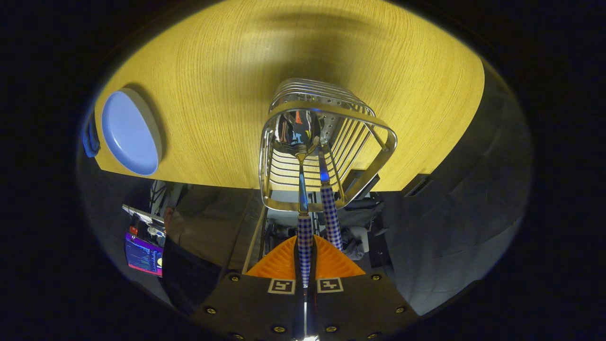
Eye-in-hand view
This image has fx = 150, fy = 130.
<question>The spot at (341, 216) is further than the spoon at (304, 237) by how much? Answer in a sentence.</question>
<answer>The range offset of the spot at (341, 216) beyond the spoon at (304, 237) is 92.7 centimeters.</answer>
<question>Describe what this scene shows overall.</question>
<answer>A wide-angle camera looks down over a gripper with orange fingers at a wooden tabletop. A metal wire basket sits near the middle, with shiny utensils with checkered handles reaching into it. A pale blue dish stands on the left side of the table, and the area beyond the table is dark and cluttered.</answer>
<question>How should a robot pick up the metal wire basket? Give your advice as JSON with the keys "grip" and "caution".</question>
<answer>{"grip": "Hold it firmly by the thick frame around the rim", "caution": "Keep it level so nothing inside falls out, and avoid bending the thin wires"}</answer>
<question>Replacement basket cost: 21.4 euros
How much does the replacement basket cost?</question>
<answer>The replacement basket costs 21.4 euros.</answer>
<question>Which is the far one, the spot at (195, 175) or the spot at (209, 142)? Answer in a sentence.</question>
<answer>For the spot at (195, 175) versus the spot at (209, 142), the deeper object is the spot at (195, 175).</answer>
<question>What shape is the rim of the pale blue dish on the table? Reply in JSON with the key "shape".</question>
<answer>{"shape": "round"}</answer>
<question>Can you tell me whether the spot at (225, 130) or the spot at (288, 282) is closer to the camera? Answer in a sentence.</question>
<answer>Of the spot at (288, 282) and the spot at (225, 130), the one nearer the lens is the spot at (288, 282).</answer>
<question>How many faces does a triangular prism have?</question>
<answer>A triangular prism has five faces.</answer>
<question>Guess how far the spot at (206, 167) is from the lens. Answer in a sentence.</question>
<answer>The spot at (206, 167) lies at roughly 21.9 centimeters from the camera.</answer>
